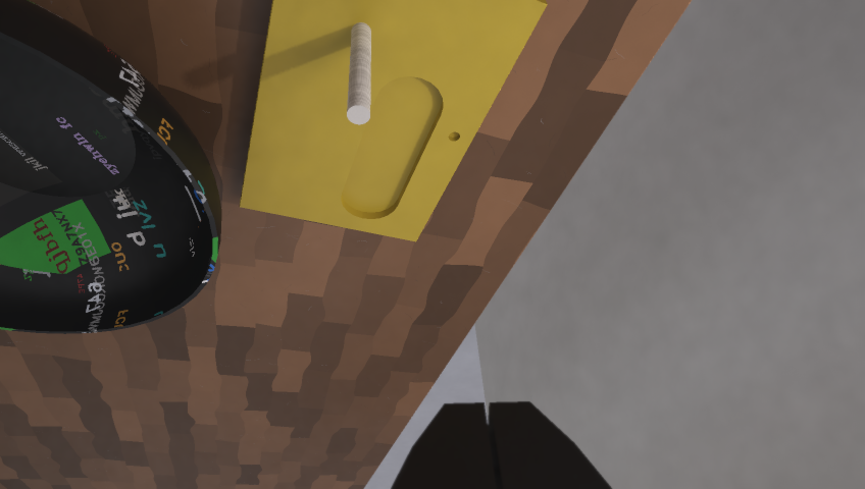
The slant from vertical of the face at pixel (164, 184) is 62 degrees.
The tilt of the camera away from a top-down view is 50 degrees.
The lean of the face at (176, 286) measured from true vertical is 9 degrees.
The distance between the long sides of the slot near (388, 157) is 4 cm.
